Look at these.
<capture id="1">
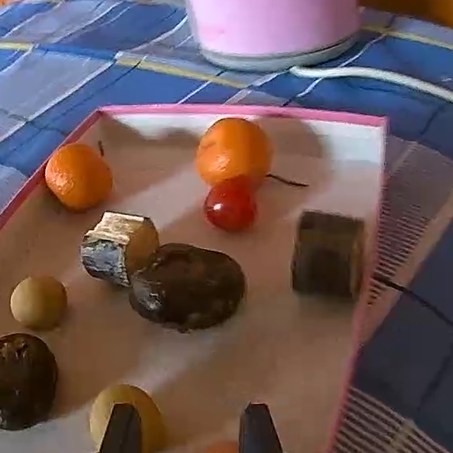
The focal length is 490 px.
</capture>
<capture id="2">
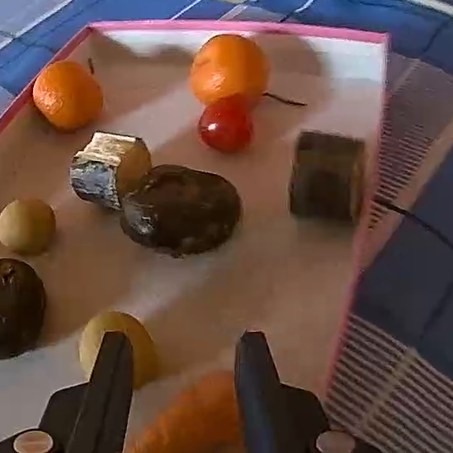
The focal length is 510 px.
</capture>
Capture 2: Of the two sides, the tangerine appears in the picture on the left.
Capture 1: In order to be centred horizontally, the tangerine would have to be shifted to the right.
